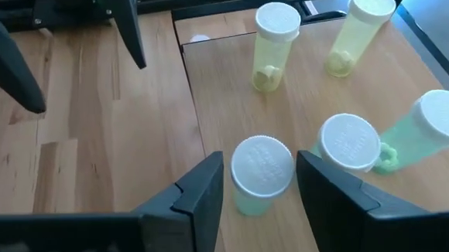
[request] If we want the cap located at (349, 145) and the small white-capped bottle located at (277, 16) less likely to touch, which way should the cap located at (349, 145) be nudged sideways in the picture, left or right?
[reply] right
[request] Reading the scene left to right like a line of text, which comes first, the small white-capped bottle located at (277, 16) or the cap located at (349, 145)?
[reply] the small white-capped bottle
